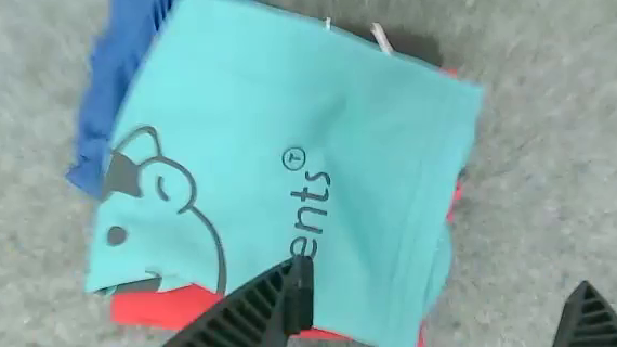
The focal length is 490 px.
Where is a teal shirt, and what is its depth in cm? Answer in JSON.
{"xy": [283, 180], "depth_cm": 22.4}
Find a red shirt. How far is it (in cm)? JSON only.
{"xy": [153, 310], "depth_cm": 23.1}
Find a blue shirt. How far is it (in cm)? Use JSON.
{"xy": [120, 82], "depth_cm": 28.1}
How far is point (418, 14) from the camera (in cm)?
30.2
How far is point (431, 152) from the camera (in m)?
0.224
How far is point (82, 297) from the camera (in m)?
0.292
